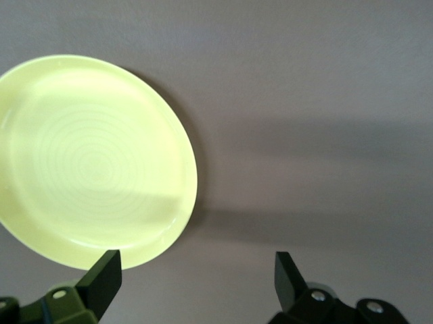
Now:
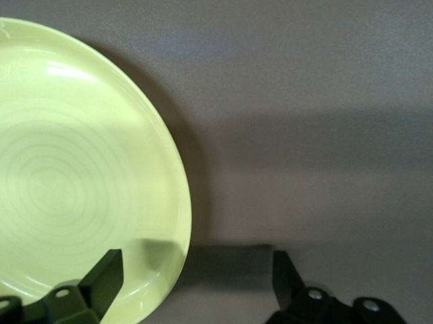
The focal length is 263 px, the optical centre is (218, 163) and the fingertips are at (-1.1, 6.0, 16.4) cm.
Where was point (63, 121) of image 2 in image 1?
[104, 118]
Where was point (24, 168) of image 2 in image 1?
[75, 153]
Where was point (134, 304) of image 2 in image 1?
[159, 241]
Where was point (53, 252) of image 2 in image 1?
[94, 211]
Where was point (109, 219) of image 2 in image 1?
[136, 188]
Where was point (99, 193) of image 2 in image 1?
[131, 169]
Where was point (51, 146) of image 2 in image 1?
[97, 137]
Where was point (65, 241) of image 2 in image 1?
[103, 203]
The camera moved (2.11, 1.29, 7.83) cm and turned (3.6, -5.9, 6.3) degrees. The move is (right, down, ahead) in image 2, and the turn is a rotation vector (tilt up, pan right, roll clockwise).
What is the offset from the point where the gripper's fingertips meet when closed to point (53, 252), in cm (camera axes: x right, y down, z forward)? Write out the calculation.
Match in image 1: (94, 211)
Lens distortion: small
Without the rotation = (94, 211) rotated by (-3.6, 5.9, -6.3) degrees = (131, 238)
Parallax in x = 131 - 53 = 78 px
Pixels from centre = 131 - 218 = -87 px
Depth = (focal length * move right - pixels from centre * move ahead) / parallax = (263 * 2.11 - (-87) * 7.83) / 78 = (554.93 - (-681.21)) / 78 = 1236.14 / 78 = 15.8 cm
Right of the camera ~ -10.0 cm
Down from the camera ~ 5.5 cm
From the fingertips = (right, down, depth) - fingertips = (-10.0, 5.5, 15.8) - (-1.1, 6.0, 16.4) = (-8.9, -0.5, -0.6) cm
Between the fingers? no
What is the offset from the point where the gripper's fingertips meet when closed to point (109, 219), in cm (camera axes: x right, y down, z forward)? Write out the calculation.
Match in image 1: (136, 188)
Lens distortion: small
Without the rotation = (136, 188) rotated by (-3.6, 5.9, -6.3) degrees = (168, 211)
Parallax in x = 168 - 109 = 59 px
Pixels from centre = 168 - 218 = -50 px
Depth = (focal length * move right - pixels from centre * move ahead) / parallax = (263 * 2.11 - (-50) * 7.83) / 59 = (554.93 - (-391.5)) / 59 = 946.43 / 59 = 16.0 cm
Right of the camera = (x - centre x) * depth / focal length = (109 - 218) * 16.0 / 263 = -6.6 cm
Down from the camera = (y - centre y) * depth / focal length = (219 - 163) * 16.0 / 263 = 3.4 cm
From the fingertips = (right, down, depth) - fingertips = (-6.6, 3.4, 16.0) - (-1.1, 6.0, 16.4) = (-5.5, -2.6, -0.4) cm
Between the fingers? no
